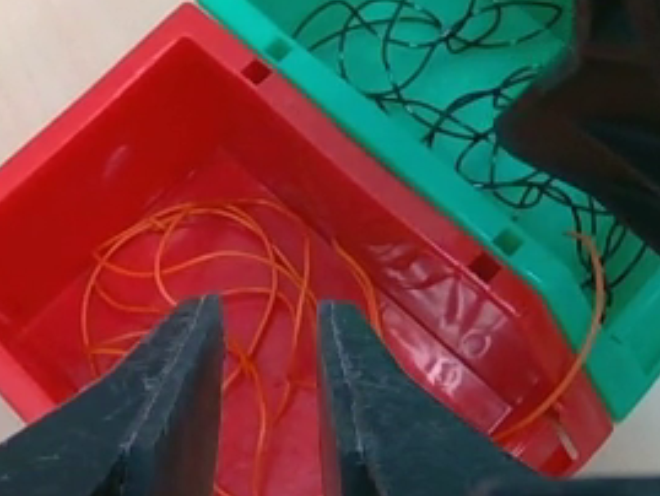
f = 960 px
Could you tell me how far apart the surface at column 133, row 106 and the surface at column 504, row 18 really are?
15.5 cm

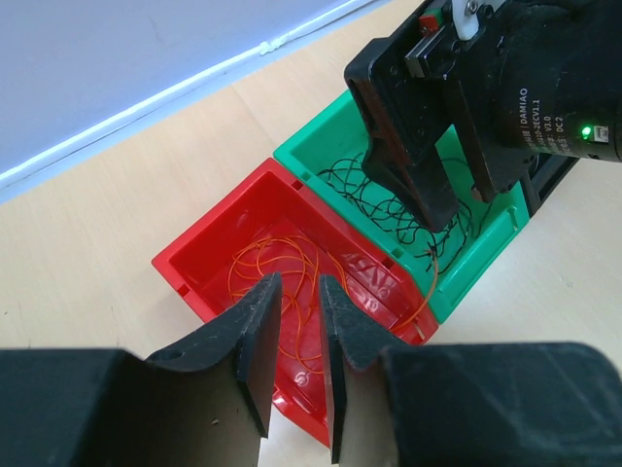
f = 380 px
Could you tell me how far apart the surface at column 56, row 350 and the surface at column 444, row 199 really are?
18.2 cm

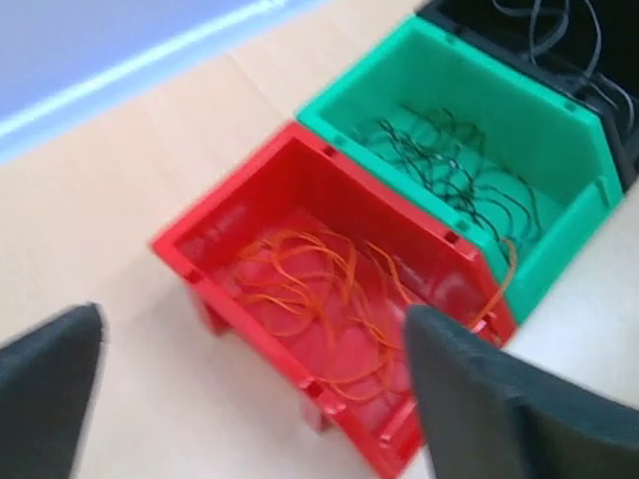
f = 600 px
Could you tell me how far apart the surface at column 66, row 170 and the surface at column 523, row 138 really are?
33.1 cm

